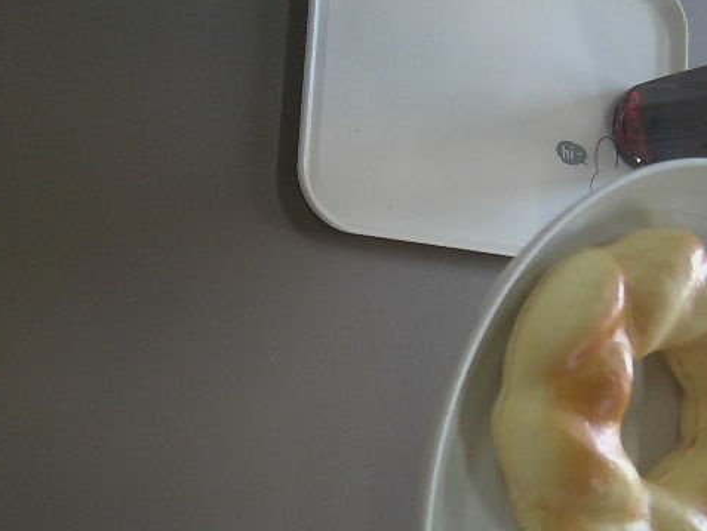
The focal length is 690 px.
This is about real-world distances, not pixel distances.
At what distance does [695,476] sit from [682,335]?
0.042 meters

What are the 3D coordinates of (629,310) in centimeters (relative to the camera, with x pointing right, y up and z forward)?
(7.2, -1.2, 17.7)

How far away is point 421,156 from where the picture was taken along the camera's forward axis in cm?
41.2

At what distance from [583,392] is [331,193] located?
233mm

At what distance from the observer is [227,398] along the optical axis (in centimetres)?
34.9

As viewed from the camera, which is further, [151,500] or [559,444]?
[151,500]

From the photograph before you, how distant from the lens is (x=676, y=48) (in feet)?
1.713

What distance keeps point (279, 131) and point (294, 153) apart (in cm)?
1.4

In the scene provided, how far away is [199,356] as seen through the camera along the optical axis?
344mm

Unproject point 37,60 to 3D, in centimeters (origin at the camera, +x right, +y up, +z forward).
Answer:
(-14.1, 9.2, 32.1)

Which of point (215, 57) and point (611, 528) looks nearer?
point (611, 528)

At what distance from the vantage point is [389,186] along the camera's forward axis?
399 millimetres

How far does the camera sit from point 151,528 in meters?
0.328

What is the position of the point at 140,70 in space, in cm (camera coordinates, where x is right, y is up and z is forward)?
(-10.2, 9.3, 34.1)

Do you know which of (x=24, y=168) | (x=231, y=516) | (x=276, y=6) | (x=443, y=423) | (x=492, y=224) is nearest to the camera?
(x=443, y=423)

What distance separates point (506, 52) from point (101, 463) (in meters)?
0.338

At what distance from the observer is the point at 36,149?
318 mm

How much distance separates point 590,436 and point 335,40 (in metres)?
0.285

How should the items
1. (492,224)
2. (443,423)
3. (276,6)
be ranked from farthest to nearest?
(492,224)
(276,6)
(443,423)

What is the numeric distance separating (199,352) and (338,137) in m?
0.140

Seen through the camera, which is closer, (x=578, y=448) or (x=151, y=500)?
(x=578, y=448)

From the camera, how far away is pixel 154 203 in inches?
13.38

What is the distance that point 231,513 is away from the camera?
13.61 inches
